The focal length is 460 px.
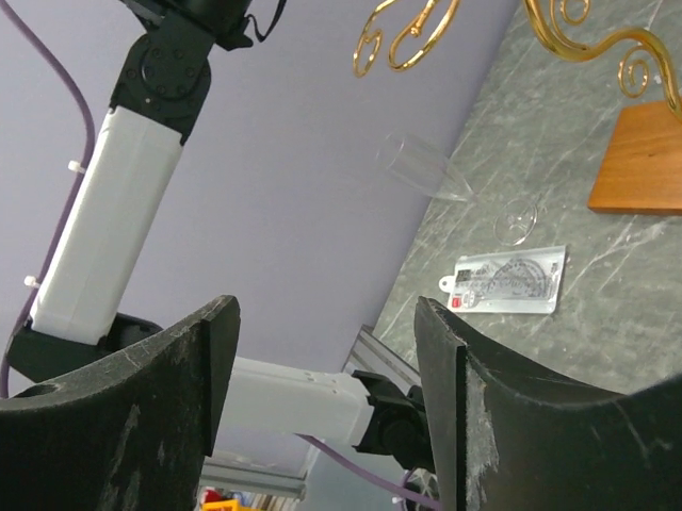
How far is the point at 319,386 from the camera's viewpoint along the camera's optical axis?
450 millimetres

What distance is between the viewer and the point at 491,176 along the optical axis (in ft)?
2.23

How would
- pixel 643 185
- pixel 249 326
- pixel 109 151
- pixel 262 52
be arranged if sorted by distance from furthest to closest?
pixel 249 326, pixel 262 52, pixel 643 185, pixel 109 151

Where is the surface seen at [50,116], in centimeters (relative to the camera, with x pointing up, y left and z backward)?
(18.5, 38.6, -61.0)

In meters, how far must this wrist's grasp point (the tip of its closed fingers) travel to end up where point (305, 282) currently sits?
0.62

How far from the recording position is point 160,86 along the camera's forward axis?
0.32 m

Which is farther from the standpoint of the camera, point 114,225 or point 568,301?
point 568,301

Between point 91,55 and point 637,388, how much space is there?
73.9 cm

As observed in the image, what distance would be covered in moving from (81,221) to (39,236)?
37.9 centimetres

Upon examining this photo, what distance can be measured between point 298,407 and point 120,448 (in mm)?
385

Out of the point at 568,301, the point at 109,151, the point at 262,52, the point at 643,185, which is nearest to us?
the point at 109,151

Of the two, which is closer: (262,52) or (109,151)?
(109,151)

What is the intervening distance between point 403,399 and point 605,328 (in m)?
0.22

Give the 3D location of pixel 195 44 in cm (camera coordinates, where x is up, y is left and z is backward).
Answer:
(14.8, 10.2, -32.3)

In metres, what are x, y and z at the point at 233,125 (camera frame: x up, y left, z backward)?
(0.193, 0.158, -0.683)

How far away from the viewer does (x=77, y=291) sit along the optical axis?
342mm

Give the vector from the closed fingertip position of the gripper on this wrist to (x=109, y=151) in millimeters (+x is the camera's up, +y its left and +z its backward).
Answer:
(92, 160, -178)

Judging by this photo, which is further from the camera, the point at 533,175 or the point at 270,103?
the point at 270,103

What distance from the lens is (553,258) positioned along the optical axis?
1.744 ft

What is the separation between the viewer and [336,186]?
0.76 metres

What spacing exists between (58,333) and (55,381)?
308 mm

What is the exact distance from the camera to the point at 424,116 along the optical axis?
2.571 ft

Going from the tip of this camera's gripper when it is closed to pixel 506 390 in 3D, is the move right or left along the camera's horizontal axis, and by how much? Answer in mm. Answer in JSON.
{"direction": "right", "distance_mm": 31}

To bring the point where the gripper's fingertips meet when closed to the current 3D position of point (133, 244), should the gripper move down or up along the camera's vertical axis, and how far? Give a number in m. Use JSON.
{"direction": "up", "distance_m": 0.026}

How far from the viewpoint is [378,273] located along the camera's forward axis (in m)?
0.81

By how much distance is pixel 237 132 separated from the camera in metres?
0.69

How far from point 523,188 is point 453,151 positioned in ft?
0.66
